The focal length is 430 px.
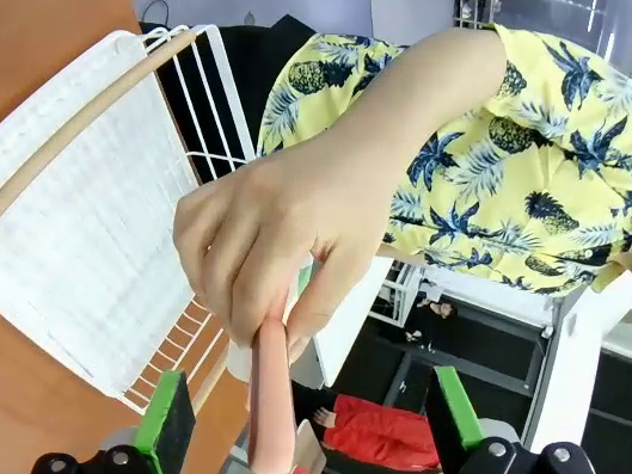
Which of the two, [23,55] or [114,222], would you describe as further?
[114,222]

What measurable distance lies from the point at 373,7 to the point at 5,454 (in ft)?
10.734

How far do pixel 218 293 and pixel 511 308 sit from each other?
5.903m

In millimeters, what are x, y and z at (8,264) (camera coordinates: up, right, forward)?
(-25, -321, 373)

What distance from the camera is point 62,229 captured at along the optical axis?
1.417 ft

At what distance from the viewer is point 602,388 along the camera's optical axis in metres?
4.354

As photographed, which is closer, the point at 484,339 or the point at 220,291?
the point at 220,291

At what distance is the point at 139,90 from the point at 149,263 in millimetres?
245

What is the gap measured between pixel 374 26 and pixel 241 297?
10.519ft

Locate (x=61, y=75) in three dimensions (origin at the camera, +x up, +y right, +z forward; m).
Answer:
(0.168, -0.257, 0.368)

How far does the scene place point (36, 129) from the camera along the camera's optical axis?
364mm

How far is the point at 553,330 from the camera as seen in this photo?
200.37 inches

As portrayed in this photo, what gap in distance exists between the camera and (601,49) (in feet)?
12.974

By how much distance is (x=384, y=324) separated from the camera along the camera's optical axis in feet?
18.786

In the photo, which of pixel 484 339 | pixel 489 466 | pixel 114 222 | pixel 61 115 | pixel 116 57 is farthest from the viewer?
pixel 484 339

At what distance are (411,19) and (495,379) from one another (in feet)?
13.861

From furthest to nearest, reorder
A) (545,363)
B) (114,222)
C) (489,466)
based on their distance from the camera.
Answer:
(545,363), (114,222), (489,466)

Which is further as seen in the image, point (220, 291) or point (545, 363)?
point (545, 363)

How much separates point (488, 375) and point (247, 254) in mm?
5539

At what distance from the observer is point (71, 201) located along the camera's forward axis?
433 mm

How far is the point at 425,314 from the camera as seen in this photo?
570.8 cm

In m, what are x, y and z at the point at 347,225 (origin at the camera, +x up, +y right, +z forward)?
(0.007, 0.017, 0.234)

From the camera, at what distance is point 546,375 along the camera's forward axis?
15.191 feet
